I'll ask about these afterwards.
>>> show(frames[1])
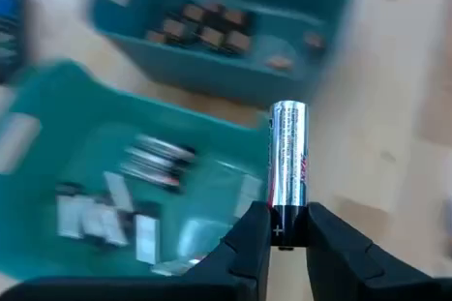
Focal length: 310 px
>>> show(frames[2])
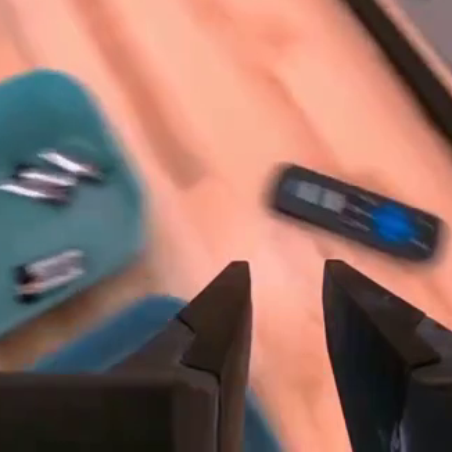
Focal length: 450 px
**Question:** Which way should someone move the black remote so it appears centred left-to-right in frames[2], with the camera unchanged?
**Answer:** left

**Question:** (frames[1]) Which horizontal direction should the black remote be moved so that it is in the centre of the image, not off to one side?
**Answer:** right

